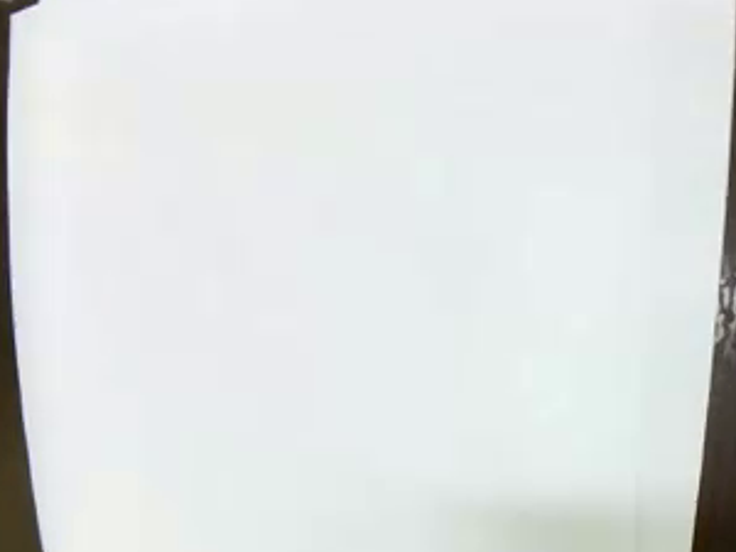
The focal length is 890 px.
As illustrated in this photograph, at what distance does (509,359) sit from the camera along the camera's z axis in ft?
0.670

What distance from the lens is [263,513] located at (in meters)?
0.246

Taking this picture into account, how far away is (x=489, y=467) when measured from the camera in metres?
0.211

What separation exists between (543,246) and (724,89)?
0.175 ft

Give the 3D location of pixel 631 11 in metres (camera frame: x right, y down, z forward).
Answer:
(0.054, -0.058, 0.179)

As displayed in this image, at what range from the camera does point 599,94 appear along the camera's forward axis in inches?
7.30

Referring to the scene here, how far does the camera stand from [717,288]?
0.575 feet

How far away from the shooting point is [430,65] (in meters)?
0.206

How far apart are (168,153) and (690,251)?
0.485 ft

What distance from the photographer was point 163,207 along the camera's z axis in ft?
0.837

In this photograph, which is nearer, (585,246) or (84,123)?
(585,246)

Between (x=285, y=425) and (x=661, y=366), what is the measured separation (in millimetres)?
103

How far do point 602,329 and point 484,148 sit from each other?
0.049 metres

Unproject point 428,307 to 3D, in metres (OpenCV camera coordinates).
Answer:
(0.014, 0.007, 0.213)

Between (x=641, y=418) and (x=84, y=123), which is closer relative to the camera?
(x=641, y=418)

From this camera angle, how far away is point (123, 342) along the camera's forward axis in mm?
268

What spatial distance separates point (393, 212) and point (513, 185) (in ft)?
0.103

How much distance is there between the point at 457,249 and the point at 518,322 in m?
0.022

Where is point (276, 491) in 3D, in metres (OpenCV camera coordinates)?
(-0.026, 0.059, 0.242)

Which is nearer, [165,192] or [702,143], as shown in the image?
[702,143]

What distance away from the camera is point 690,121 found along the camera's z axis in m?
0.175
